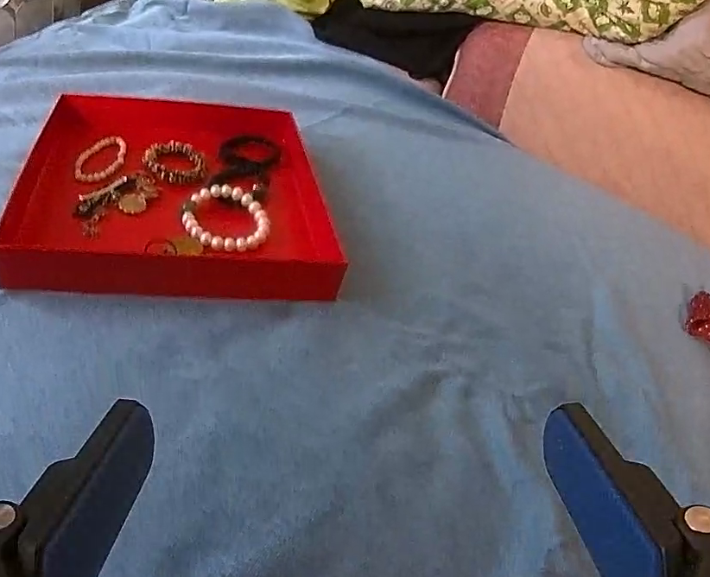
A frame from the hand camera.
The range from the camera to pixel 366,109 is 25.0 in.
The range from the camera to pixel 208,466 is 10.0 in.
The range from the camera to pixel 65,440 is 9.5 in.
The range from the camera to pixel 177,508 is 9.1 in.
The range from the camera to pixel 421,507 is 10.3 in.
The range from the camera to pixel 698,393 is 15.1 in.
